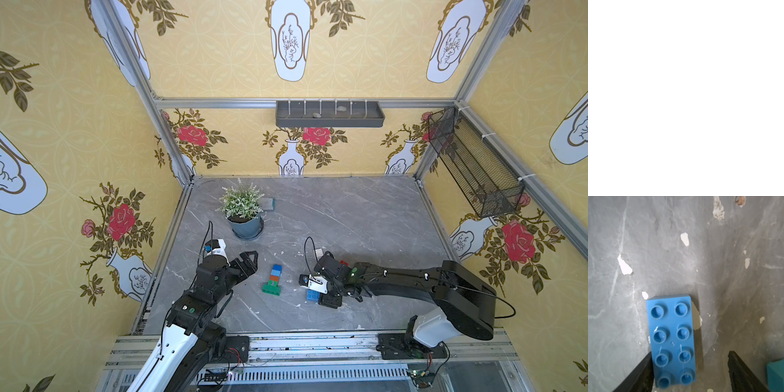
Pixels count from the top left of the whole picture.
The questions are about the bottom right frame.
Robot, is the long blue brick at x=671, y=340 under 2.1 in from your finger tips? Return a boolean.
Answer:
True
